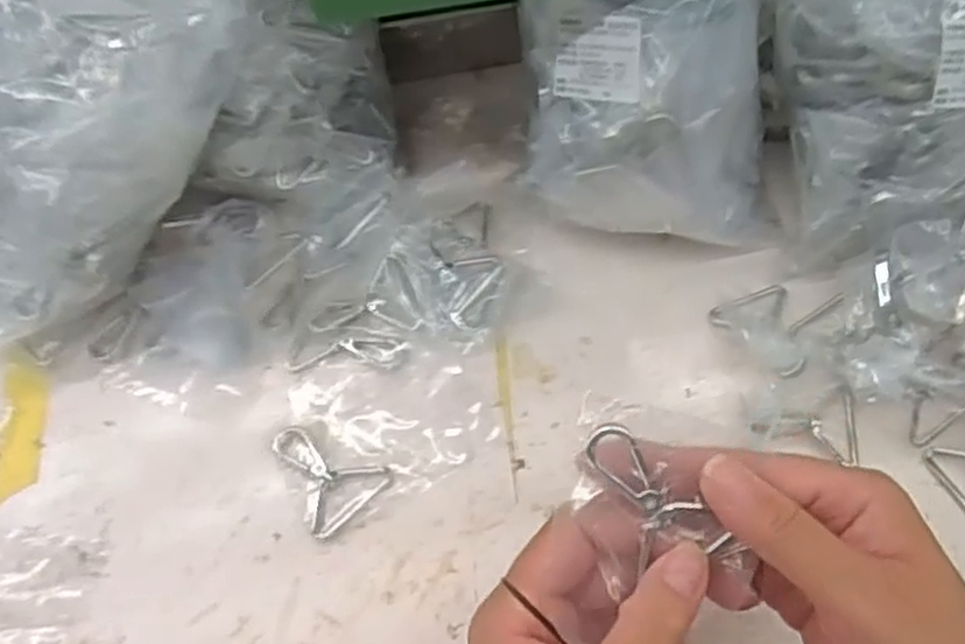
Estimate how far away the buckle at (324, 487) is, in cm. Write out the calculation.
Endpoints: (286, 427), (360, 512)
Real size ≈ 5.9 cm
Size in the image = √((360 − 286)² + (512 − 427)²) = 113 px
Focal length ≈ 810 px
Depth = focal length × real size ÷ size in the image = 810 × 5.9 ÷ 113 = 42.3 cm
